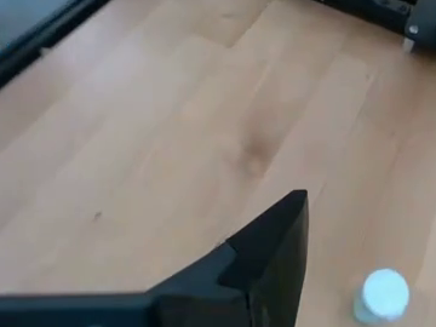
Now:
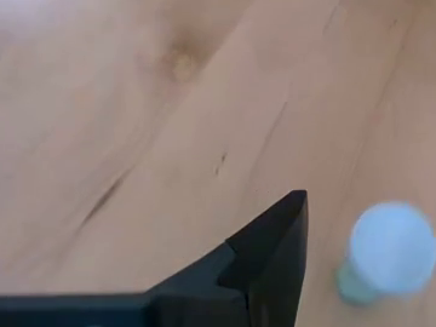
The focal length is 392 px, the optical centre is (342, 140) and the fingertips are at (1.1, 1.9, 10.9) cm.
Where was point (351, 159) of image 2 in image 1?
[363, 232]
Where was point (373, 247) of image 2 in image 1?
[375, 293]
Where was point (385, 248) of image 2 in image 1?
[381, 296]
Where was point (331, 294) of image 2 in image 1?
[348, 319]
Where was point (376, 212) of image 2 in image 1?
[377, 277]
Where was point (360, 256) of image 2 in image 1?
[367, 297]
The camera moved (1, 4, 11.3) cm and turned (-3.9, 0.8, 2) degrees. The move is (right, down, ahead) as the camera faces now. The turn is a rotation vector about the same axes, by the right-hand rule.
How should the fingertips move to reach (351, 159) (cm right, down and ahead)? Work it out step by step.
Match in image 1: (363, 232)
Lens distortion: small
Corrected for the turn = (363, 232) rotated by (3.9, -0.8, -2) degrees = (360, 204)
Parallax in y = 204 - 159 = 45 px
Pixels from centre = 204 - 140 = 64 px
Depth = (focal length * move down - pixels from centre * move ahead) / parallax = (392 * 4 - 64 * 11.3) / 45 = (1568 - 723.2) / 45 = 844.8 / 45 = 18.8 cm
Right of the camera = (x - centre x) * depth / focal length = (351 - 342) * 18.8 / 392 = 0.4 cm
Down from the camera = (y - centre y) * depth / focal length = (159 - 140) * 18.8 / 392 = 0.9 cm
From the fingertips = (right, down, depth) - fingertips = (0.4, 0.9, 18.8) - (1.1, 1.9, 10.9) = (-0.7, -1.0, 7.9) cm
Between the fingers? no
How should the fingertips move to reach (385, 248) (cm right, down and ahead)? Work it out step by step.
Match in image 1: (381, 296)
Lens distortion: small
Corrected for the turn = (381, 296) rotated by (3.9, -0.8, -2) degrees = (379, 264)
Parallax in y = 264 - 248 = 16 px
Pixels from centre = 264 - 140 = 124 px
Depth = (focal length * move down - pixels from centre * move ahead) / parallax = (392 * 4 - 124 * 11.3) / 16 = (1568 - 1401.2) / 16 = 166.8 / 16 = 10.4 cm
Right of the camera = (x - centre x) * depth / focal length = (385 - 342) * 10.4 / 392 = 1.1 cm
Down from the camera = (y - centre y) * depth / focal length = (248 - 140) * 10.4 / 392 = 2.9 cm
From the fingertips = (right, down, depth) - fingertips = (1.1, 2.9, 10.4) - (1.1, 1.9, 10.9) = (0.0, 1.0, -0.5) cm
Between the fingers? yes
